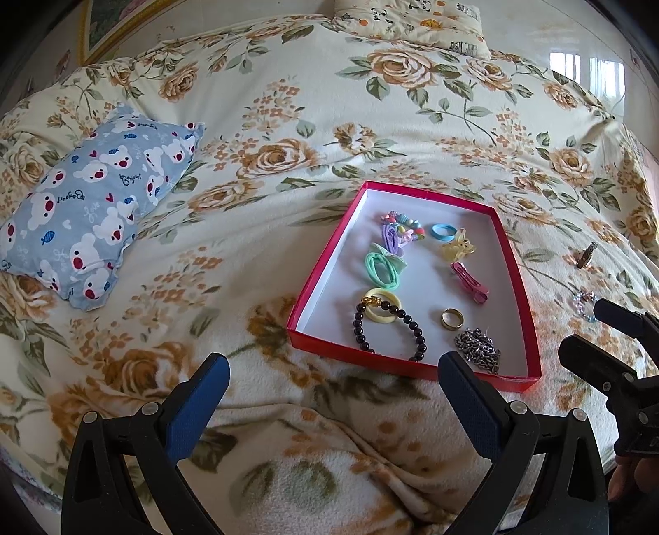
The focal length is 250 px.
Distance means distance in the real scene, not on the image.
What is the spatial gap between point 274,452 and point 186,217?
45.9 centimetres

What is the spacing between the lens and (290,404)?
7.91 inches

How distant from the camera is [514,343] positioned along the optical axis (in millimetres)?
195

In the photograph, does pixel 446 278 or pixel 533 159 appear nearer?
pixel 446 278

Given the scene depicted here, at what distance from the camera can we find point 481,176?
473 millimetres

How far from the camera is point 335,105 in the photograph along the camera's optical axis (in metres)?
0.496

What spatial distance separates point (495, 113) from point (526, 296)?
0.593 meters

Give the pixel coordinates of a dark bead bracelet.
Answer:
[387,324]

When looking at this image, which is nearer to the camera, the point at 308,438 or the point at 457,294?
the point at 308,438

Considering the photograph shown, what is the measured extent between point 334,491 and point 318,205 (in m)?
0.384

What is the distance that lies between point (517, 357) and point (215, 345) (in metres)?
0.290

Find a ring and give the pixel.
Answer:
[452,318]

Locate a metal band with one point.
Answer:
(587, 254)

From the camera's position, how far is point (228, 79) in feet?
1.516

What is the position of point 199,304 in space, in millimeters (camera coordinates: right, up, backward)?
(-163, -27, -277)

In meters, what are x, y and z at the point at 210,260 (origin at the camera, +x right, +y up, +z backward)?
(-0.175, 0.030, -0.329)

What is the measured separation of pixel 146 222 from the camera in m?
0.446

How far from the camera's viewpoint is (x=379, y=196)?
387mm

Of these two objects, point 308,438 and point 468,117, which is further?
point 468,117

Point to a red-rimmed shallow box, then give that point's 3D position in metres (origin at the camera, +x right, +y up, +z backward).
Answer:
[325,263], at (-0.009, 0.019, -0.258)

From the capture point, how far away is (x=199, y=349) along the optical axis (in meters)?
0.224

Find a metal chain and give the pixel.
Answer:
(480, 348)

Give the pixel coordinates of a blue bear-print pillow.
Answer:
(95, 205)
